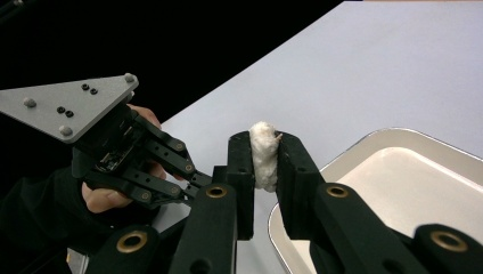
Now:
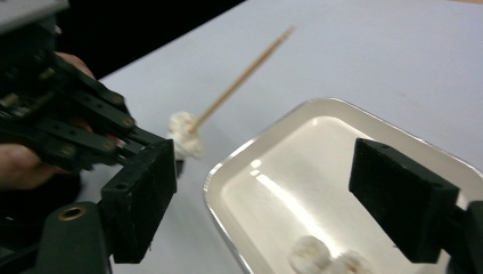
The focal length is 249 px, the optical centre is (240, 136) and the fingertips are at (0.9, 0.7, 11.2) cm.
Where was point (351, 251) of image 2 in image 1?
out of view
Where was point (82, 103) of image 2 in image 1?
[153, 152]
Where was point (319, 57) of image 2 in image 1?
[385, 82]
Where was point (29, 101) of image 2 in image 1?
[117, 156]
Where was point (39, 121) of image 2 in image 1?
[124, 171]
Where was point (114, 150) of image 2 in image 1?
[178, 193]
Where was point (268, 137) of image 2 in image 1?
[333, 171]
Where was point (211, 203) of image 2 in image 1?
[274, 238]
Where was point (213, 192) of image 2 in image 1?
[276, 227]
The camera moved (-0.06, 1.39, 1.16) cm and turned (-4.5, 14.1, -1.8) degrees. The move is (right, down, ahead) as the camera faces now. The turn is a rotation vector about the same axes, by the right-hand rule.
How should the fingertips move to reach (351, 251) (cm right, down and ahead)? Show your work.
Match in image 1: out of view, so can't triangulate
Depth by eye ≈ 16.0 cm
Right of the camera = (x - centre x) · depth / focal length = (351 - 240) · 16.0 / 249 = 7.1 cm
Down from the camera = (y - centre y) · depth / focal length = (251 - 136) · 16.0 / 249 = 7.4 cm
Offset = (right, down, depth) - fingertips = (7.1, 7.4, 16.0) - (0.9, 0.7, 11.2) = (6.2, 6.7, 4.8) cm
Between the fingers? no
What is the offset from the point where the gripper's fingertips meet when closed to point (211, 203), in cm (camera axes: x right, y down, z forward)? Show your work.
Match in image 1: (274, 238)
Lens distortion: small
Without the rotation = (274, 238) rotated by (4.5, -14.1, 1.8) degrees = (209, 216)
Parallax in y = 216 - 203 = 13 px
Pixels from centre = 216 - 136 = 80 px
Depth = (focal length · move down - pixels from centre · move ahead) / parallax = (249 · 1.39 - 80 · 1.16) / 13 = (346.11 - 92.8) / 13 = 253.31 / 13 = 19.5 cm
Right of the camera = (x - centre x) · depth / focal length = (211 - 240) · 19.5 / 249 = -2.3 cm
Down from the camera = (y - centre y) · depth / focal length = (203 - 136) · 19.5 / 249 = 5.2 cm
Offset = (right, down, depth) - fingertips = (-2.3, 5.2, 19.5) - (0.9, 0.7, 11.2) = (-3.2, 4.5, 8.3) cm
Between the fingers? no
